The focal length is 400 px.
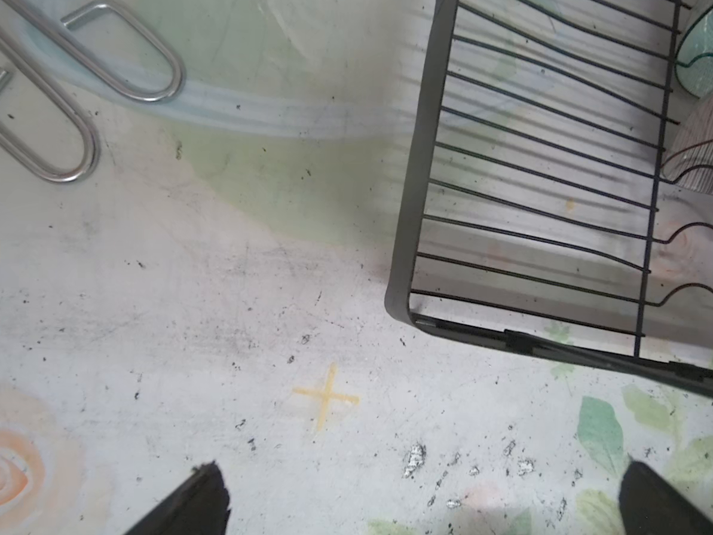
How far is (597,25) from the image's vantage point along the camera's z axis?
0.765ft

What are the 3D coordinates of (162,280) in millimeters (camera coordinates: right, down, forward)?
(-87, 5, 206)

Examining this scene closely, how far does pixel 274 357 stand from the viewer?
0.693 ft

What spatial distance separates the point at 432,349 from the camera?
22.1 cm

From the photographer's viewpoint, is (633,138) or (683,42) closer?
(683,42)

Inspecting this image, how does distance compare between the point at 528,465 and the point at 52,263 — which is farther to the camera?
the point at 528,465

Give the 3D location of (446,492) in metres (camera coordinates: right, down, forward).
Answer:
(0.051, 0.117, 0.221)

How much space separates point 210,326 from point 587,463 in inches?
9.10

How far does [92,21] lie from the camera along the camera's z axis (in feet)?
0.667

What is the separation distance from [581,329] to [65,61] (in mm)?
294

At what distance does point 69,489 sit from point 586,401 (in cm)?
26.7

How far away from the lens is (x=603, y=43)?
0.767 ft

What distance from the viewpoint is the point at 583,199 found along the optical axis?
0.232 metres

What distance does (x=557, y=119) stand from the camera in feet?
0.756

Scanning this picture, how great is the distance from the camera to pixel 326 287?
0.214 metres

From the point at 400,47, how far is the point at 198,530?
0.217 metres

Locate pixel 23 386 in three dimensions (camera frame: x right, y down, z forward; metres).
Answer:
(-0.137, 0.047, 0.200)

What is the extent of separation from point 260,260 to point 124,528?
0.126 m

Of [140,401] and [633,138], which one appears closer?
[140,401]

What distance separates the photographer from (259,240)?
211mm

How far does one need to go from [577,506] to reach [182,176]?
0.281 meters
